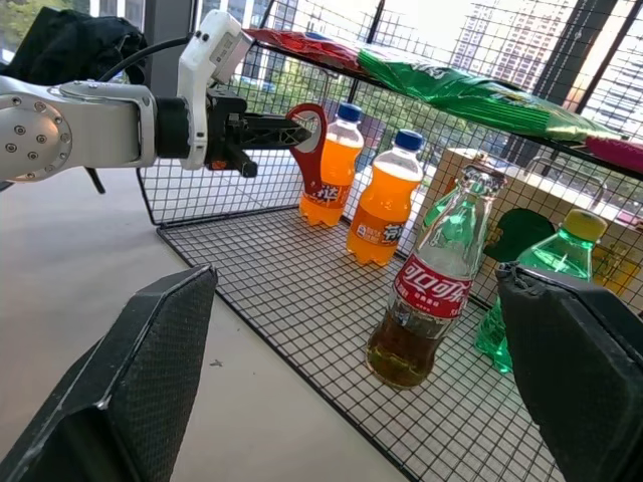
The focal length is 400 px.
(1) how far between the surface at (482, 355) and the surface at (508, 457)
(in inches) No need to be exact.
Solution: around 4 inches
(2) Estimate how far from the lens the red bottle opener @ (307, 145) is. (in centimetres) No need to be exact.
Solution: around 39 centimetres
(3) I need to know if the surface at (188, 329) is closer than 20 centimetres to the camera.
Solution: yes
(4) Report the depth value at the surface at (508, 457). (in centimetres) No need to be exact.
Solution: around 28 centimetres
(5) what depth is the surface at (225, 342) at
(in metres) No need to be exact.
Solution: around 0.31 metres
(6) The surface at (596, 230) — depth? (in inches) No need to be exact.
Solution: around 13 inches
